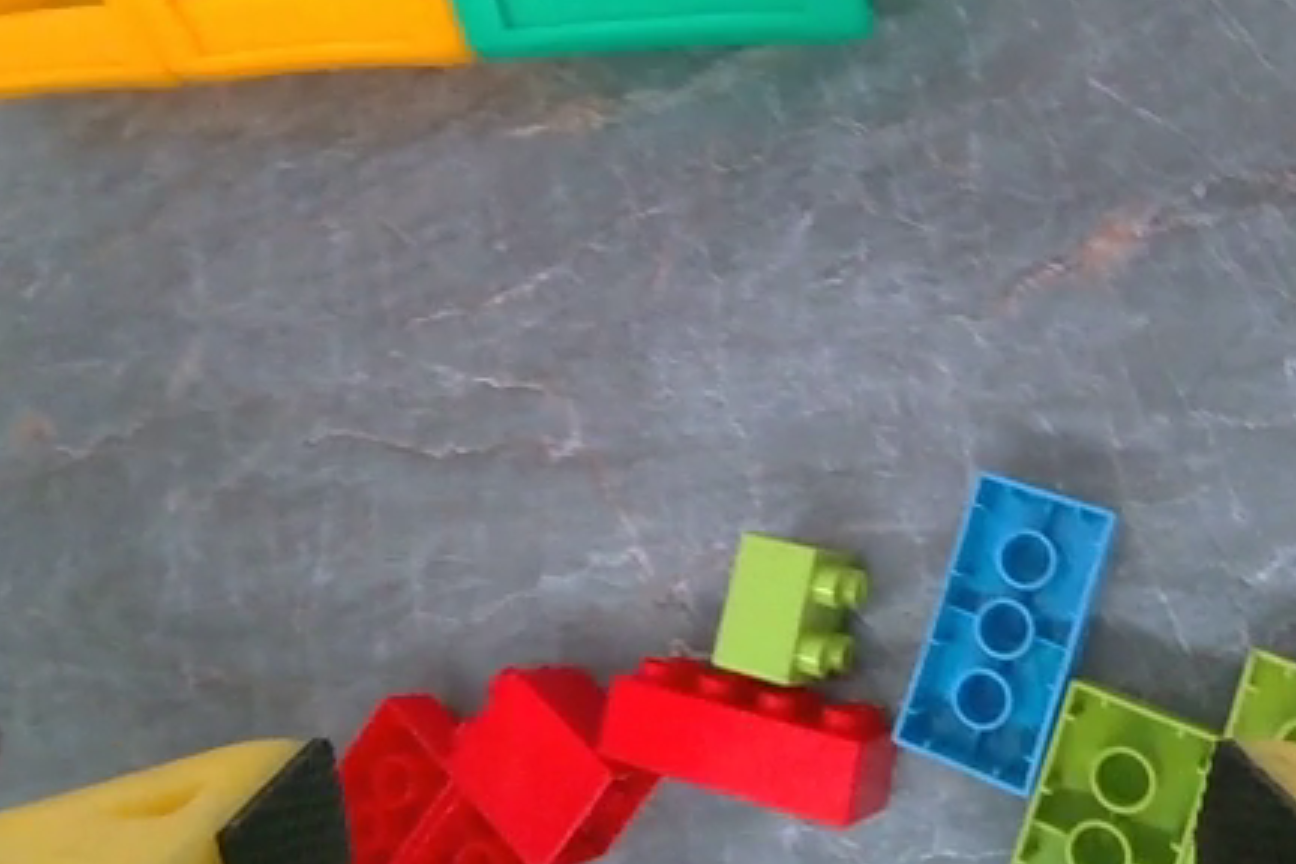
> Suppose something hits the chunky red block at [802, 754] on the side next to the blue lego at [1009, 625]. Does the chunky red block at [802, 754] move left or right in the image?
left
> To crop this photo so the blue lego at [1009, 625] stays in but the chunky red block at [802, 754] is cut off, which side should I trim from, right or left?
left
